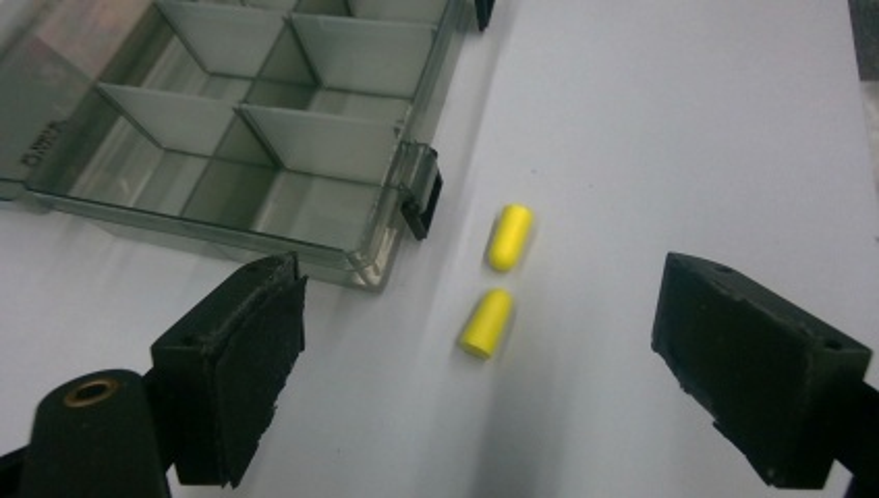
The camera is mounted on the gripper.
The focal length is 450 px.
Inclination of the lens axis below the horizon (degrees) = 66
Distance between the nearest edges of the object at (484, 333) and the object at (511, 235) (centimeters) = 0.9
